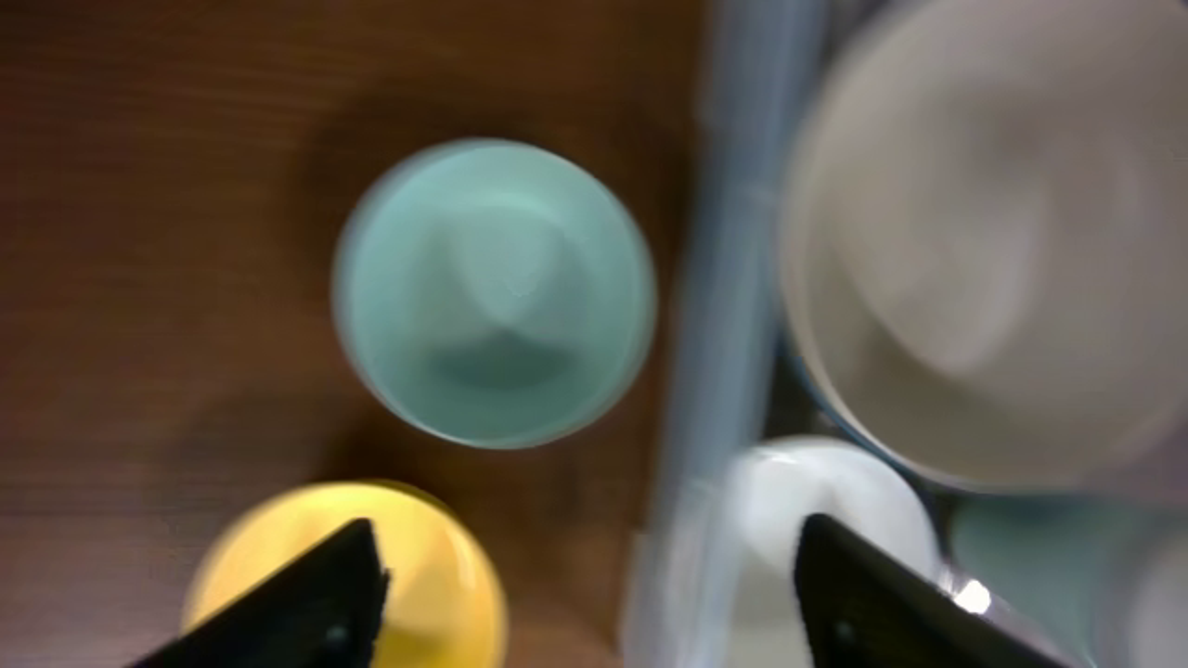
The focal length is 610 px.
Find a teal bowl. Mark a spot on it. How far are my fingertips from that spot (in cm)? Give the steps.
Where the fingertips would meet: pixel (590, 548), depth ≈ 9.5 cm
Teal bowl: pixel (496, 281), depth ≈ 28.1 cm
Forward = object depth - fingertip depth = 28.1 - 9.5 = 18.6 cm
Right of the fingertips ≈ -4.6 cm
Down from the fingertips ≈ -5.9 cm
Distance = √(forward² + right² + down²) = √(18.6² + (-4.6)² + (-5.9)²) = 20.0 cm
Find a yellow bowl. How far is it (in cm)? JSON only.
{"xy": [442, 631], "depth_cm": 28.1}
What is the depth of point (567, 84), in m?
0.282
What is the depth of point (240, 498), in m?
0.273
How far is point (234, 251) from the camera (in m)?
0.267
